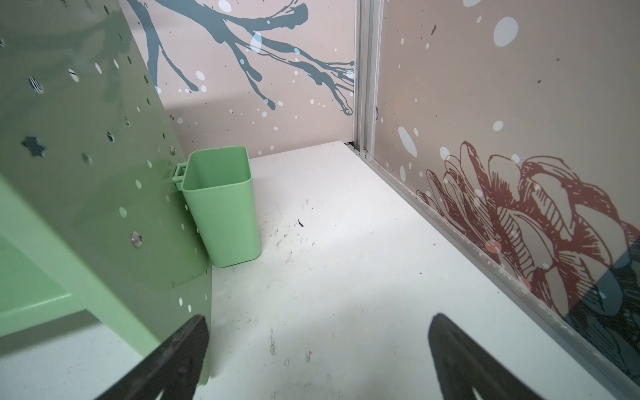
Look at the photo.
object length the green cup = 129 millimeters
estimated width of the green cup = 59 millimeters
